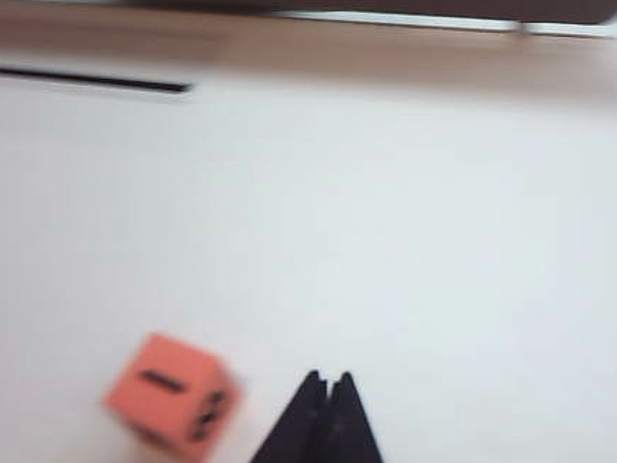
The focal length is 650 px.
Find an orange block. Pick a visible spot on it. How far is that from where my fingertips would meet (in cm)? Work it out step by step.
Where the fingertips would meet: at (333, 401), depth ≈ 9.6 cm
Orange block: at (172, 396), depth ≈ 36.9 cm
Ahead = object depth − fingertip depth = 36.9 − 9.6 = 27.3 cm
Right of the fingertips ≈ -11.6 cm
Down from the fingertips ≈ 10.3 cm
Straight-line distance = √(ahead² + right² + down²) = √(27.3² + (-11.6)² + 10.3²) = 31.4 cm
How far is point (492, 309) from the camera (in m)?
0.450
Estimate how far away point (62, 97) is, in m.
0.664
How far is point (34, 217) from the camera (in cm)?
54.7
